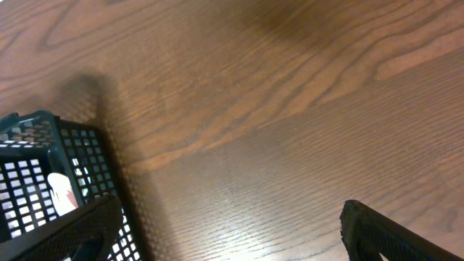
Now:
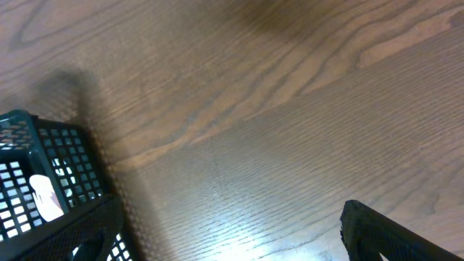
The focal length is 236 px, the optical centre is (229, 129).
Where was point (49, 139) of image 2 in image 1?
[69, 139]
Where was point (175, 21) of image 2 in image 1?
[194, 29]
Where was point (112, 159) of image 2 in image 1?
[127, 161]
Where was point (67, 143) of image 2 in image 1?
[86, 143]
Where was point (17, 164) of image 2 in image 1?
[36, 162]
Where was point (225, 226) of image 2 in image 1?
[235, 233]
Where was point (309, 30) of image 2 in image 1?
[327, 41]
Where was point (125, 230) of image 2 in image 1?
[136, 232]
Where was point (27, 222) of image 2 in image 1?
[44, 218]
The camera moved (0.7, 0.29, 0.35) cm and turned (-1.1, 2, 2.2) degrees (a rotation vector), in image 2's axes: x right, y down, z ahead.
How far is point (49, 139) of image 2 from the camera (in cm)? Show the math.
Match in image 1: (69, 139)
Lens distortion: small
Corrected for the turn = (69, 139) rotated by (1.1, -2, -2.2) degrees = (57, 141)
Parallax in x = 57 - 49 = 8 px, too small to triangulate
Depth by eye ≈ 26.0 cm
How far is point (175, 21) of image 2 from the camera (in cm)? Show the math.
Match in image 1: (194, 29)
Lens distortion: small
Corrected for the turn = (194, 29) rotated by (1.1, -2, -2.2) degrees = (181, 25)
Parallax in x = 181 - 175 = 6 px, too small to triangulate
Depth by eye ≈ 30.3 cm
